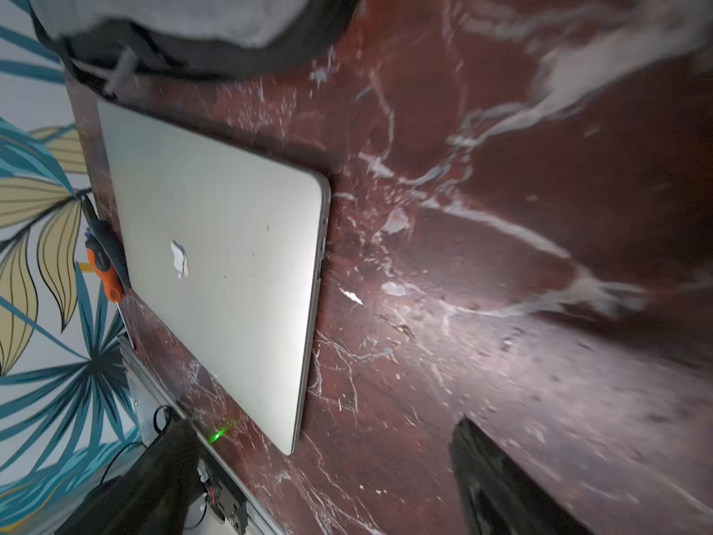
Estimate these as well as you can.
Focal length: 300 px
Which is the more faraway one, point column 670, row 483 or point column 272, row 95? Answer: point column 272, row 95
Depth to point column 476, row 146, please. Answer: approx. 0.117 m
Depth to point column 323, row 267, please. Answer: approx. 0.179 m
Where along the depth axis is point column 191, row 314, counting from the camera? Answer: approx. 0.275 m
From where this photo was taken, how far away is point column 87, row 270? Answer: approx. 0.479 m
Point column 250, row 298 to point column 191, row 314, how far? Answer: approx. 0.107 m
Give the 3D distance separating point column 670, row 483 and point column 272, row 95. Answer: approx. 0.225 m
